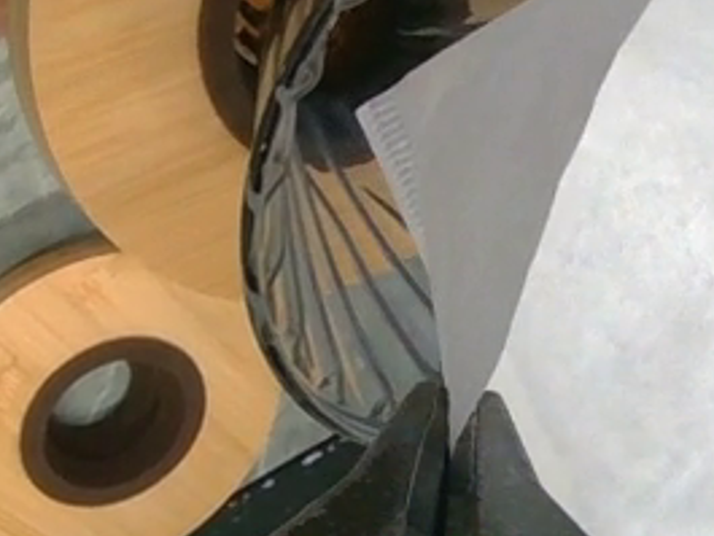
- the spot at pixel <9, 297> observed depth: 349 mm
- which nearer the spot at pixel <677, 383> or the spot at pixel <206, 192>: The spot at pixel <677, 383>
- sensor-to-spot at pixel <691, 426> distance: 153 mm
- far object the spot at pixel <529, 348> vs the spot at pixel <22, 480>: The spot at pixel <22, 480>
